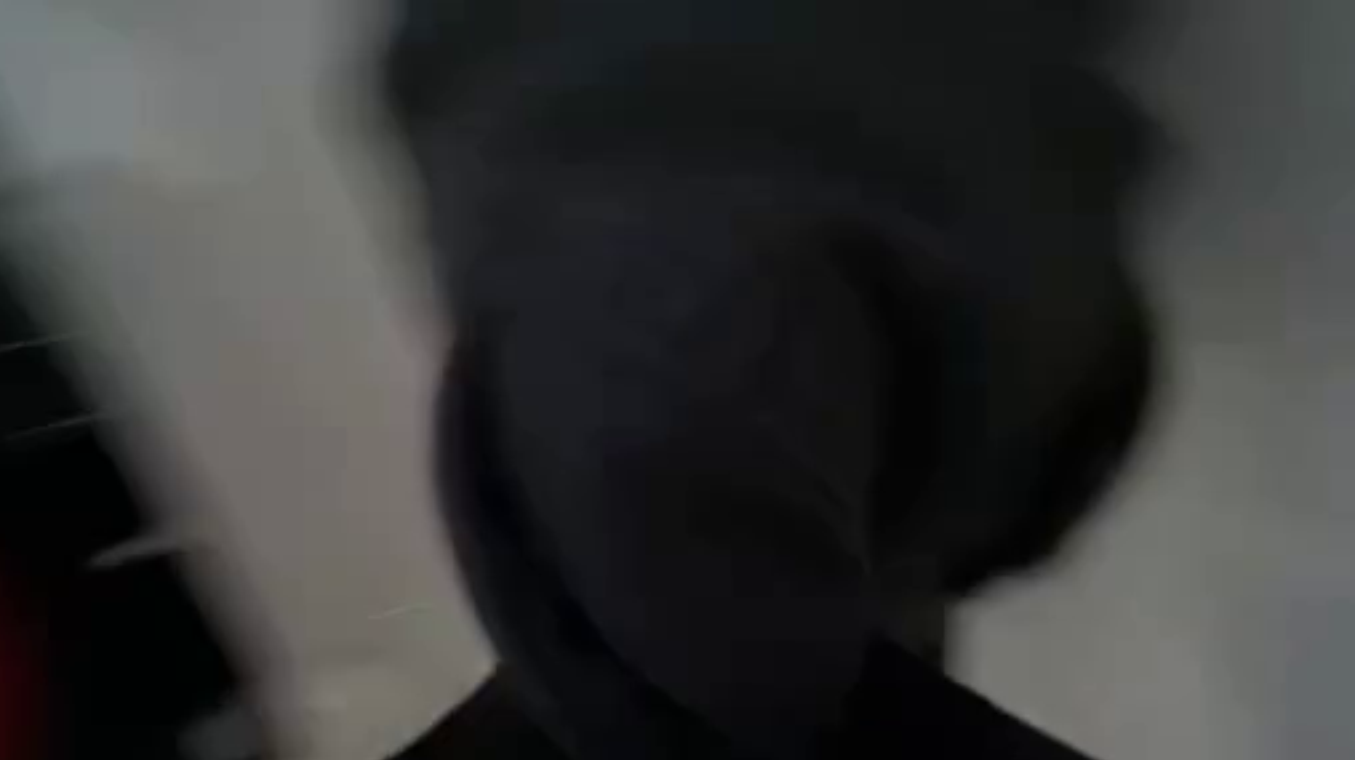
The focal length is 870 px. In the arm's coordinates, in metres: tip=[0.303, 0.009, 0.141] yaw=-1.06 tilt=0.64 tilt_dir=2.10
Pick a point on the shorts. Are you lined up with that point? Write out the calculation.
Shorts: pixel (748, 617)
Spot straight below the gripper: (991, 390)
Gap right in the image ≈ 0.020 m (measured in the arm's xy plane; from this camera angle, the point appears left of the landing spot)
Gap up in the image ≈ 0.021 m (measured in the arm's xy plane; from this camera angle, the point appears below the landing spot)
Image right, in the arm's axes = (cos(yaw), sin(yaw)) = (cos(-1.06), sin(-1.06)) = (0.489, -0.872)
Image up, in the arm's axes = (-sin(yaw), cos(yaw)) = (0.872, 0.489)
Move = gap right × image right + gap up × image up = 0.020 × (0.489, -0.872) + 0.021 × (0.872, 0.489) = (0.028, -0.007) m
Goal = tip + move = (0.303, 0.009) + (0.028, -0.007) = (0.331, 0.002) m
Distance to move = √(0.028² + (-0.007)²) = 0.029 m
Lined up (within 0.02 m)? 0.029 ≥ 0.02, so no
